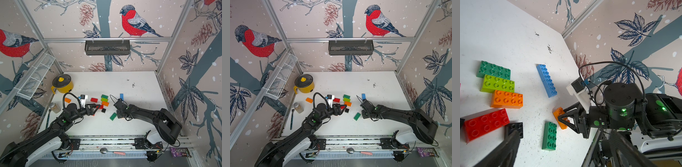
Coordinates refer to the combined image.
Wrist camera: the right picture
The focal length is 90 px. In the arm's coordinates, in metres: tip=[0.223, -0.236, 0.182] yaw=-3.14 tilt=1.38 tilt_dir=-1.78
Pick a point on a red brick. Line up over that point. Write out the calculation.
Red brick: pixel (486, 124)
Spot straight below the gripper: (498, 159)
Error right in the image ≈ -0.049 m
Error up in the image ≈ 0.040 m
Image right, in the arm's axes = (cos(yaw), sin(yaw)) = (cos(-3.14), sin(-3.14)) = (-1.000, -0.002)
Image up, in the arm's axes = (-sin(yaw), cos(yaw)) = (0.002, -1.000)
Move = error right × image right + error up × image up = -0.049 × (-1.000, -0.002) + 0.040 × (0.002, -1.000) = (0.049, -0.040) m
New position = tip + move = (0.223, -0.236) + (0.049, -0.040) = (0.272, -0.276) m
Length of the move = √(0.049² + (-0.040)²) = 0.063 m
Lined up before the move (within 0.02 m)? 0.063 ≥ 0.02, so no
